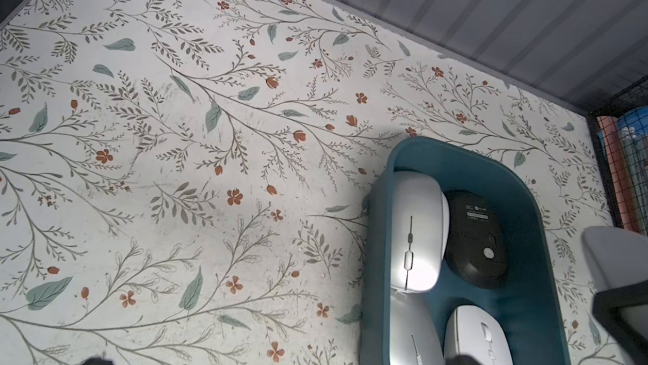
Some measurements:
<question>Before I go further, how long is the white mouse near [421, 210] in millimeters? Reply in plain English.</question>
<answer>It's about 104mm long.</answer>
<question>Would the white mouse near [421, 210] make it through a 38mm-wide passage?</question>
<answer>No.</answer>
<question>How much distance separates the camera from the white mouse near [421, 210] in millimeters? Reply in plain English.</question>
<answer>I'd estimate 320mm.</answer>
